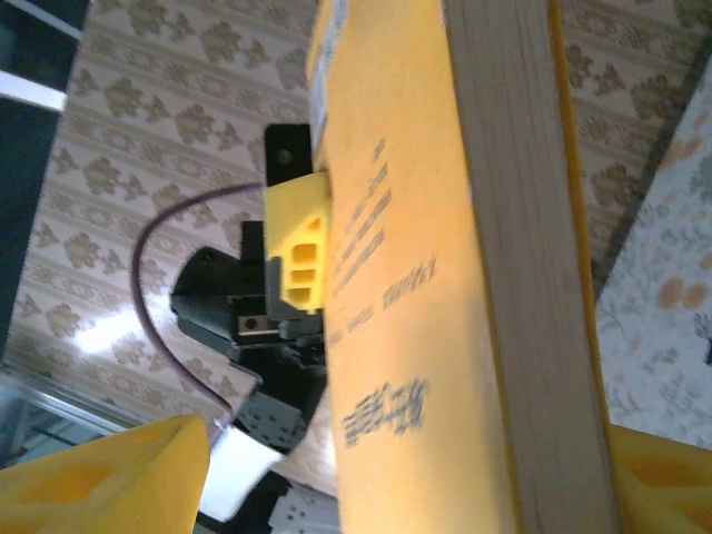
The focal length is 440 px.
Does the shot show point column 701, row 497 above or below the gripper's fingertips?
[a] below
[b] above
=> a
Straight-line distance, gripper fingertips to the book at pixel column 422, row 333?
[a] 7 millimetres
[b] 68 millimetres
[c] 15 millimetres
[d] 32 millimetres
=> d
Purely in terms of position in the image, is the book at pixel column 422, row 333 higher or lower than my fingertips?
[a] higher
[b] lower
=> a
